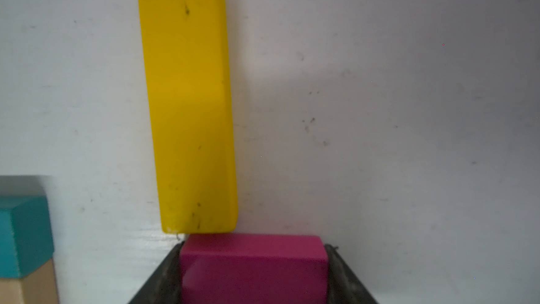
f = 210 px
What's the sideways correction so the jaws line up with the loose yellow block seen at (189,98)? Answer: 2.7 centimetres left
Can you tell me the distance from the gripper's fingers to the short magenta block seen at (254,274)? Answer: 1.7 centimetres
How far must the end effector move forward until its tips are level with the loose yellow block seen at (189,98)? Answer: 1.2 centimetres
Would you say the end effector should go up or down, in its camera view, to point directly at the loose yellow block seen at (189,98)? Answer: up
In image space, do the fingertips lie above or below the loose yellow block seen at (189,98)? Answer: below
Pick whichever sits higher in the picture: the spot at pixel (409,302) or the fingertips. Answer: the fingertips
